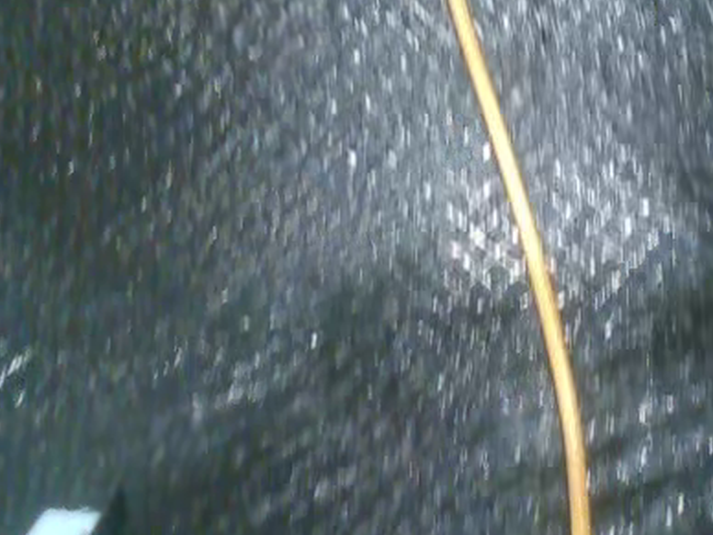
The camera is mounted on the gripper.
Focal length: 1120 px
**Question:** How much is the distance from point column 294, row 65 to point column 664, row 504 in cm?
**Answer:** 19.1

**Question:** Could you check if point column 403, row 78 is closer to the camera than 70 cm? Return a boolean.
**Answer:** True

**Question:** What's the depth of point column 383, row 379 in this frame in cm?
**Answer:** 36.7

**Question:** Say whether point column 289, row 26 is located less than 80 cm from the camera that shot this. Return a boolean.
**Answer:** True

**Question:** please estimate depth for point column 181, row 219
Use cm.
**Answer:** 38.3

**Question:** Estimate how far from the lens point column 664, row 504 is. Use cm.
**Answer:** 35.2

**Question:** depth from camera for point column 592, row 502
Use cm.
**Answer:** 35.5

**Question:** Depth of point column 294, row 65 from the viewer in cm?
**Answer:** 38.6

